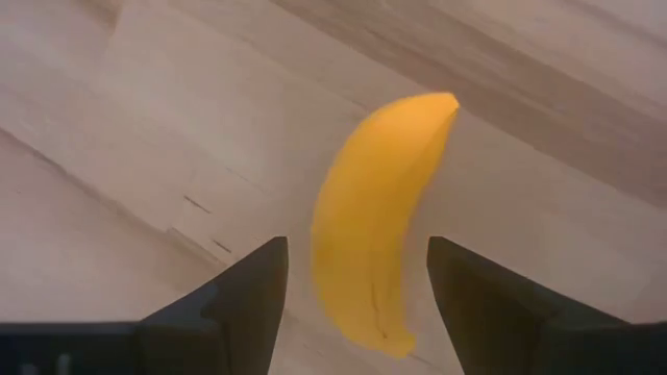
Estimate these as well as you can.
Which has the larger distance to the camera, the banana located at (371, 223) or the worktop located at (126, 135)? Answer: The worktop.
Check if point (186, 74) is closer to camera than point (388, 272). Answer: No.
Find which of point (476, 268) and point (102, 131) lies farther from the camera. Answer: Point (102, 131).
From this vantage point, how far off is point (150, 91)? Answer: Roughly 15.2 cm.
How far into the scene is point (290, 321), counting from the camera? Answer: Roughly 15.0 cm.
